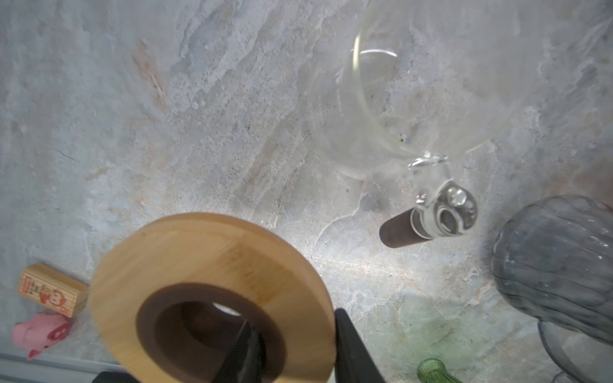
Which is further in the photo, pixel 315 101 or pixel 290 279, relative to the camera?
pixel 315 101

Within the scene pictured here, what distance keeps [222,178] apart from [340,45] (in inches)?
6.20

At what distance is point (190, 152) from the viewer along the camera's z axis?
20.8 cm

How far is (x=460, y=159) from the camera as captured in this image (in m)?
0.200

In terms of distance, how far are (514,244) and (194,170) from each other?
11.72 inches

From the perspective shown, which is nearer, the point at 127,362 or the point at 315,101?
the point at 127,362

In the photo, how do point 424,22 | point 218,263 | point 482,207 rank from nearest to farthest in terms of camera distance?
point 218,263 < point 424,22 < point 482,207

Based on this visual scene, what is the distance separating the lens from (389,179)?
206 millimetres

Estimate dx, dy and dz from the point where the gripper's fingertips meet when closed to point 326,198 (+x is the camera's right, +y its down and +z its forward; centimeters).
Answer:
(2.4, -4.9, 11.7)

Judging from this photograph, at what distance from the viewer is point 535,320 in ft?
0.740

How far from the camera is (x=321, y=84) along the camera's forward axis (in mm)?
194

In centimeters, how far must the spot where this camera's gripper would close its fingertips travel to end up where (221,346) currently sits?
4.5

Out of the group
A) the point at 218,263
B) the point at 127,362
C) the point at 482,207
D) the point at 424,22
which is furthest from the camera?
the point at 482,207

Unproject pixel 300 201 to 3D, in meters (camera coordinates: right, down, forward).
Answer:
(-0.001, 0.005, 0.212)

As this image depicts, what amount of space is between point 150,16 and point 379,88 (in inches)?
8.30

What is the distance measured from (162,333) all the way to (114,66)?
22.7 centimetres

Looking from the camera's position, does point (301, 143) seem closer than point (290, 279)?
No

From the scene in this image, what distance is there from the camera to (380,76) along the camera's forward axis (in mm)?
191

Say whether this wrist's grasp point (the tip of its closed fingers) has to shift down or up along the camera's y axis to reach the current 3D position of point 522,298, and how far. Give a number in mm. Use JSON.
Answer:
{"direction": "down", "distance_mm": 32}

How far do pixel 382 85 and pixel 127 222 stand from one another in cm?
28.0

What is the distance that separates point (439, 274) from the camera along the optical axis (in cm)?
22.0

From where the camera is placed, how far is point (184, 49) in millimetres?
193

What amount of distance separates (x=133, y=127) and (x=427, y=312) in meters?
0.346

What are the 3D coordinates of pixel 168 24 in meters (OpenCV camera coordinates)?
(-0.118, -0.142, 0.189)

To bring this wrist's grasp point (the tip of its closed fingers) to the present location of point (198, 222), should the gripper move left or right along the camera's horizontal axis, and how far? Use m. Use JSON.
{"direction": "left", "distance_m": 0.033}

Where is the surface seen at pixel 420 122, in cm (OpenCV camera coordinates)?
(10.8, -6.3, 19.6)

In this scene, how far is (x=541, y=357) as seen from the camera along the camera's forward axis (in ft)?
0.763
